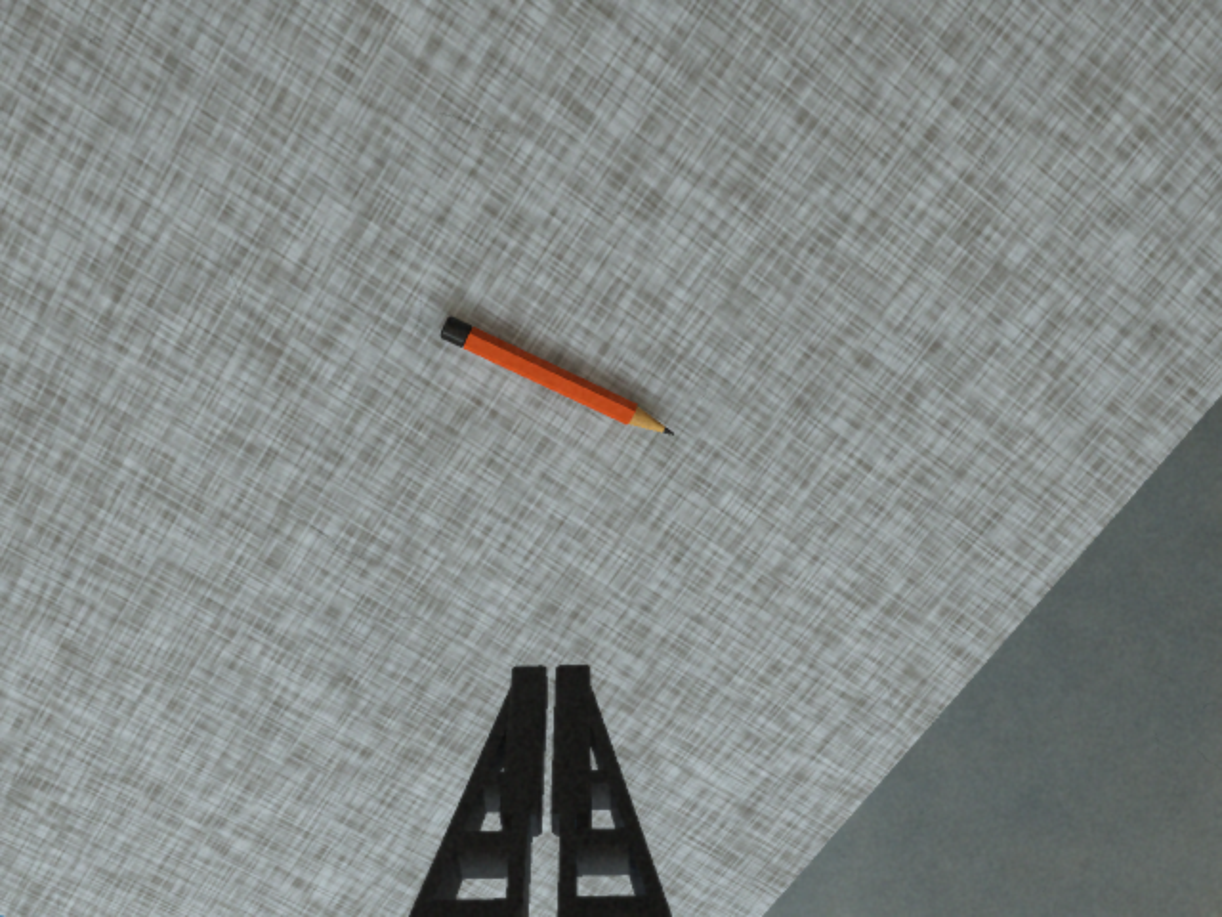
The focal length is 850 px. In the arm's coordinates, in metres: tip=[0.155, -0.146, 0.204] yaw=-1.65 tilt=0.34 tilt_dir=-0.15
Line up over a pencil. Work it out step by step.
Pencil: at (548, 375)
Spot straight below the gripper: (563, 392)
Offset right in the image ~ -0.007 m
Offset up in the image ~ 0.008 m
Image right, in the arm's axes = (cos(yaw), sin(yaw)) = (cos(-1.65), sin(-1.65)) = (-0.079, -0.997)
Image up, in the arm's axes = (-sin(yaw), cos(yaw)) = (0.997, -0.079)
Move = offset right * image right + offset up * image up = -0.007 * (-0.079, -0.997) + 0.008 * (0.997, -0.079) = (0.009, 0.006) m
Target = tip + move = (0.155, -0.146) + (0.009, 0.006) = (0.164, -0.140) m
Distance to move = sqrt(0.009**2 + 0.006**2) = 0.011 m
Already lined up (within 0.02 m)? 0.011 < 0.02, so yes
